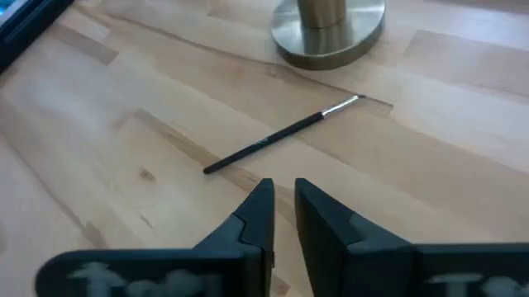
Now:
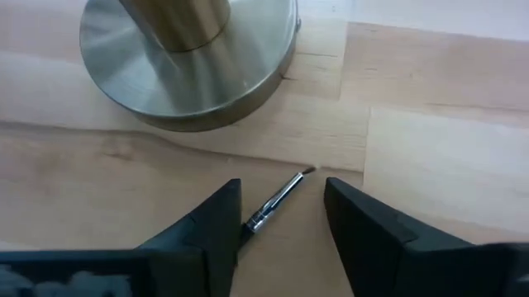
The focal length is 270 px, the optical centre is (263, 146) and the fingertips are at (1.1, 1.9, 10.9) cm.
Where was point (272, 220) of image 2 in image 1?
[335, 114]
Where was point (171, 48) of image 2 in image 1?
[311, 26]
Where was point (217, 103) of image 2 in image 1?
[325, 53]
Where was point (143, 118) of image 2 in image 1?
[287, 58]
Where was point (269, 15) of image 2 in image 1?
[366, 17]
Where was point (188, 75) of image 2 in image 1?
[316, 39]
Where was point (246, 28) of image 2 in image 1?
[351, 22]
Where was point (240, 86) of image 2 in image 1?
[338, 47]
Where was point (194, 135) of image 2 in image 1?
[309, 72]
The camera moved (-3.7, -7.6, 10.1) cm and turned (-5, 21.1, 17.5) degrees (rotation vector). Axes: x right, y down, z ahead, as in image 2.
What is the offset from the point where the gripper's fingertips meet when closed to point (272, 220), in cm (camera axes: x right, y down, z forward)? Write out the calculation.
In image 1: (335, 114)
Lens distortion: small
Corrected for the turn = (335, 114) rotated by (5, -21.1, -17.5) degrees = (219, 86)
Shift in y = 86 − 220 = -134 px
Pixels from centre = 86 − 146 = -60 px
Depth = (focal length × move down − pixels from centre × move ahead) / shift = (270 × (-7.6) − (-60) × 10.1) / (-134) = (-2052 − (-606)) / (-134) = -1446 / (-134) = 10.8 cm
Right of the camera = (x − centre x) × depth / focal length = (272 − 263) × 10.8 / 270 = 0.4 cm
Down from the camera = (y − centre y) × depth / focal length = (220 − 146) × 10.8 / 270 = 3.0 cm
From the fingertips = (right, down, depth) − fingertips = (0.4, 3.0, 10.8) − (1.1, 1.9, 10.9) = (-0.7, 1.1, -0.1) cm
Between the fingers? yes
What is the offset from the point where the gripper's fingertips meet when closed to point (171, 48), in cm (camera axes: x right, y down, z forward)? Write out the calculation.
In image 1: (311, 26)
Lens distortion: small
Corrected for the turn = (311, 26) rotated by (5, -21.1, -17.5) degrees = (166, -1)
Shift in y = -1 − 48 = -49 px
Pixels from centre = -1 − 146 = -147 px
Depth = (focal length × move down − pixels from centre × move ahead) / shift = (270 × (-7.6) − (-147) × 10.1) / (-49) = (-2052 − (-1484.7)) / (-49) = -567.3 / (-49) = 11.6 cm
Right of the camera = (x − centre x) × depth / focal length = (171 − 263) × 11.6 / 270 = -4.0 cm
Down from the camera = (y − centre y) × depth / focal length = (48 − 146) × 11.6 / 270 = -4.2 cm
From the fingertips = (right, down, depth) − fingertips = (-4.0, -4.2, 11.6) − (1.1, 1.9, 10.9) = (-5.1, -6.1, 0.7) cm
Between the fingers? no
